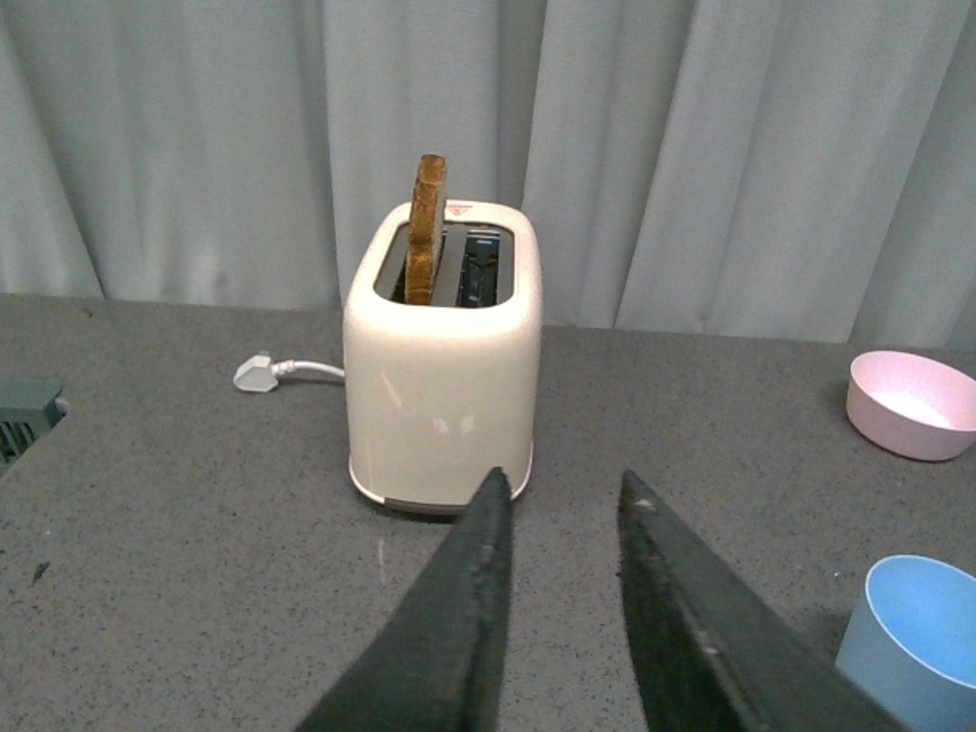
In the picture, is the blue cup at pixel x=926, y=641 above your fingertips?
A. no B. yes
A. no
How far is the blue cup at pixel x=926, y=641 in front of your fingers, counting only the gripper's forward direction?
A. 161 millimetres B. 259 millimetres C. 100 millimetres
A. 161 millimetres
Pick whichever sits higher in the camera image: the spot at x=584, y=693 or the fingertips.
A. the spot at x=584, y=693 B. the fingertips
B. the fingertips
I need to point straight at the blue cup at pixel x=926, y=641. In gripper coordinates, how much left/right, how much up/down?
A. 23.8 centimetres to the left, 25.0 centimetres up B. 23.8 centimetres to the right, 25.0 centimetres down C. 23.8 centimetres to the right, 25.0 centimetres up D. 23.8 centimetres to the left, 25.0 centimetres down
B. 23.8 centimetres to the right, 25.0 centimetres down
